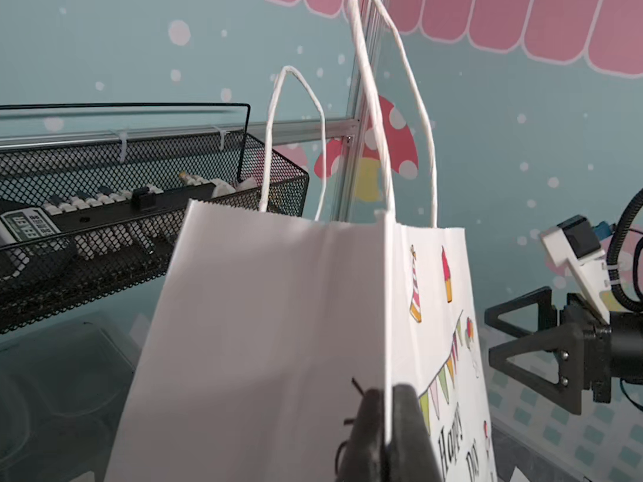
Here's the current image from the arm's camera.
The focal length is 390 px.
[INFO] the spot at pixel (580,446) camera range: 720 mm
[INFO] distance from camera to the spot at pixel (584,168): 592 mm
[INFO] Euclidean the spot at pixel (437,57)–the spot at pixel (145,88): 507 mm
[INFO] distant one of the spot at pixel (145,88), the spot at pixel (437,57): The spot at pixel (437,57)
